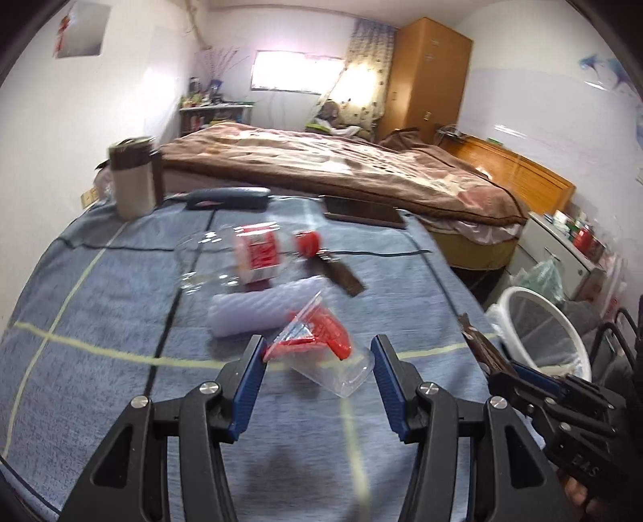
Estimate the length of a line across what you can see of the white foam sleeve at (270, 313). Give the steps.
Real span ~ 3.4 cm
Edge pixels: (266, 289), (273, 328)
Span in pixels = sqrt((273 - 266)**2 + (328 - 289)**2) = 40 px
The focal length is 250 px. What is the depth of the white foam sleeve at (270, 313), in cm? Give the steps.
Depth = focal length * real span / span in pixels = 250 * 3.4 / 40 = 21.2 cm
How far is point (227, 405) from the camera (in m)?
0.072
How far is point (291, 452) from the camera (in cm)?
13.4
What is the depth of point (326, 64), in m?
1.985
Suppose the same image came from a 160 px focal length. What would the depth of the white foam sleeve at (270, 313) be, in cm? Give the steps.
Depth = focal length * real span / span in pixels = 160 * 3.4 / 40 = 13.6 cm
